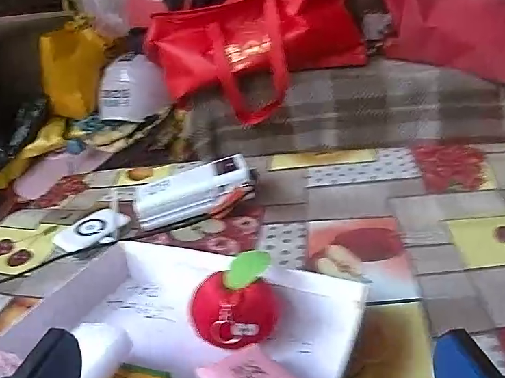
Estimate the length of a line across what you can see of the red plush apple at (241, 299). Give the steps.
True size ≈ 7.0 cm
Edge pixels: (188, 311), (274, 293)
Size in the image = sqrt((274 - 188)^2 + (311 - 293)^2) = 88 px
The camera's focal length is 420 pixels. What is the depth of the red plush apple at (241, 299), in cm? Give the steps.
Depth = focal length * true size / size in the image = 420 * 7.0 / 88 = 33.4 cm
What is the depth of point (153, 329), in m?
0.351
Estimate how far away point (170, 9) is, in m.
0.836
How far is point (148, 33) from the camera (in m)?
0.799
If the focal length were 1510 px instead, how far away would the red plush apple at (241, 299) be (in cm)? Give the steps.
Depth = focal length * true size / size in the image = 1510 * 7.0 / 88 = 120.1 cm
